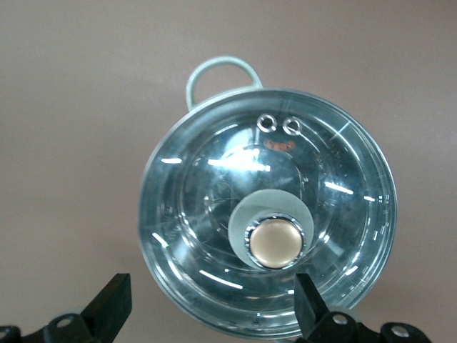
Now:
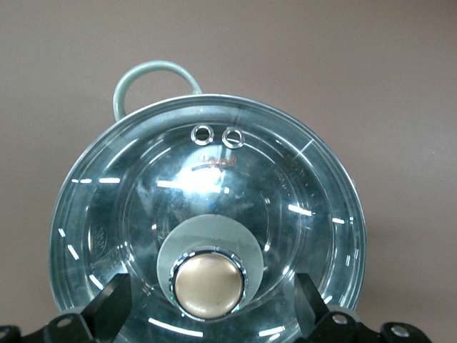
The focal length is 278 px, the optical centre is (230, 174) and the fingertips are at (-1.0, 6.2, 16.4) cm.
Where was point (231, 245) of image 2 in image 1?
[291, 213]
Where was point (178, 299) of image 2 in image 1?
[252, 253]
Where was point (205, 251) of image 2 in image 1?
[272, 217]
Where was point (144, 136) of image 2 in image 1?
[212, 122]
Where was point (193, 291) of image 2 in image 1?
[265, 247]
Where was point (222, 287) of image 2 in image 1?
[287, 244]
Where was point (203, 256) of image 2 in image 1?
[272, 221]
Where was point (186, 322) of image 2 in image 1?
[232, 276]
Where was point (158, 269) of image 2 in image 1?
[230, 231]
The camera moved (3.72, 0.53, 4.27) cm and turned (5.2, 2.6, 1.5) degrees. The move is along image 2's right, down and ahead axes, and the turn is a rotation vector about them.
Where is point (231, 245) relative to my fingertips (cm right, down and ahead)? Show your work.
Match in image 1: (291, 213)
Lens distortion: small
Without the rotation = (291, 213) rotated by (-5.2, -2.6, -1.5) degrees = (280, 237)
Disparity in x = 280 - 231 = 49 px
Pixels from centre = 280 - 230 = 50 px
Depth = (focal length × move right - pixels from centre × move ahead) / disparity = (278 × 3.72 - 50 × 4.27) / 49 = (1034.16 - 213.5) / 49 = 820.66 / 49 = 16.7 cm
Right of the camera = (x - centre x) × depth / focal length = (231 - 230) × 16.7 / 278 = 0.1 cm
Down from the camera = (y - centre y) × depth / focal length = (245 - 174) × 16.7 / 278 = 4.3 cm
Offset = (right, down, depth) - fingertips = (0.1, 4.3, 16.7) - (-1.0, 6.2, 16.4) = (1.1, -1.9, 0.3) cm
Would the fingertips close on that exact spot? no
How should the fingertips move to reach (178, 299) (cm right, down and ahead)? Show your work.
Match in image 1: (252, 253)
Lens distortion: small
Without the rotation = (252, 253) rotated by (-5.2, -2.6, -1.5) degrees = (242, 280)
Disparity in x = 242 - 178 = 64 px
Pixels from centre = 242 - 230 = 12 px
Depth = (focal length × move right - pixels from centre × move ahead) / disparity = (278 × 3.72 - 12 × 4.27) / 64 = (1034.16 - 51.24) / 64 = 982.92 / 64 = 15.4 cm
Right of the camera = (x - centre x) × depth / focal length = (178 - 230) × 15.4 / 278 = -2.9 cm
Down from the camera = (y - centre y) × depth / focal length = (299 - 174) × 15.4 / 278 = 6.9 cm
Offset = (right, down, depth) - fingertips = (-2.9, 6.9, 15.4) - (-1.0, 6.2, 16.4) = (-1.9, 0.7, -1.0) cm
Would the fingertips close on that exact spot? yes
